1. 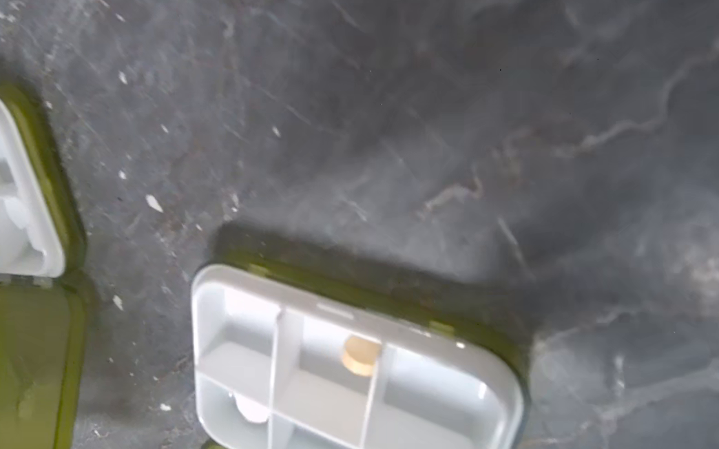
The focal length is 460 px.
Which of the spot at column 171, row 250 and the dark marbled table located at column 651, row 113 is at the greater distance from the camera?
spot at column 171, row 250

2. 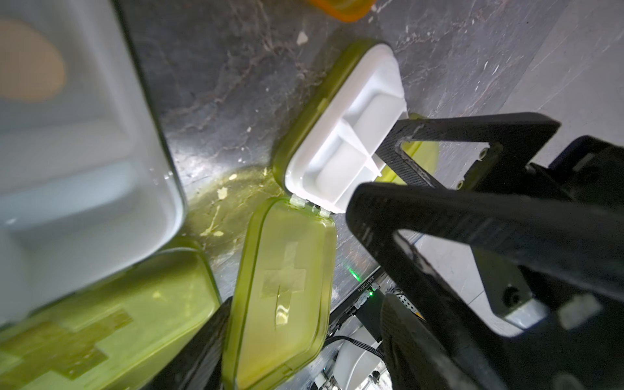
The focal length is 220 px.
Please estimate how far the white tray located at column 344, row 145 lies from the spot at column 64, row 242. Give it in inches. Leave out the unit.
3.8

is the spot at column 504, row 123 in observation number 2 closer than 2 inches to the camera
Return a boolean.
false

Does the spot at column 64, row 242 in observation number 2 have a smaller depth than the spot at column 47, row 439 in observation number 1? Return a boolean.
true

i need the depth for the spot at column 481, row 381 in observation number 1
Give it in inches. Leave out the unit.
4.7

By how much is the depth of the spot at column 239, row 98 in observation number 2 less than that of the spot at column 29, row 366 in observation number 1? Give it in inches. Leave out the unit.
3.8

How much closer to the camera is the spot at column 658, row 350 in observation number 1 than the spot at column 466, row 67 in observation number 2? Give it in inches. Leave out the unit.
2.5

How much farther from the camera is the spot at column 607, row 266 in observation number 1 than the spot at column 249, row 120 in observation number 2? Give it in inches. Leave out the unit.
1.4

